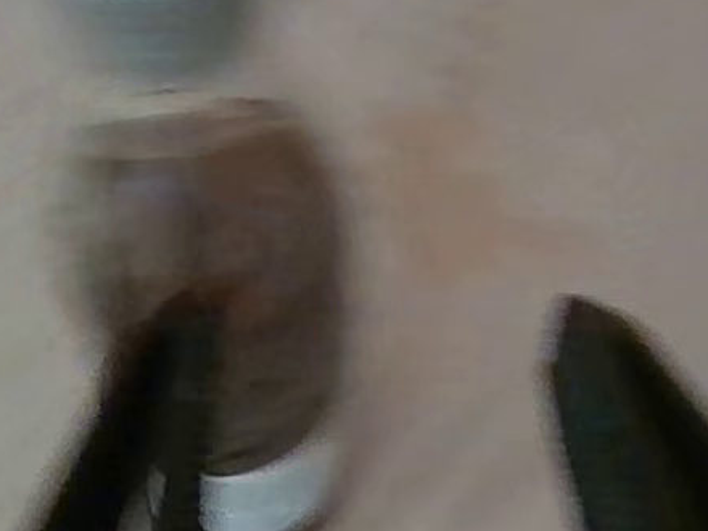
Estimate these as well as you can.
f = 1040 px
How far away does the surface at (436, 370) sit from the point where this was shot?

36.9 centimeters

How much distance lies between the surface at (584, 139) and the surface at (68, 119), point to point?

20.6 centimeters

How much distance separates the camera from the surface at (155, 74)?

15.7 centimeters

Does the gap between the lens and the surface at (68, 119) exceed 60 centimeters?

No

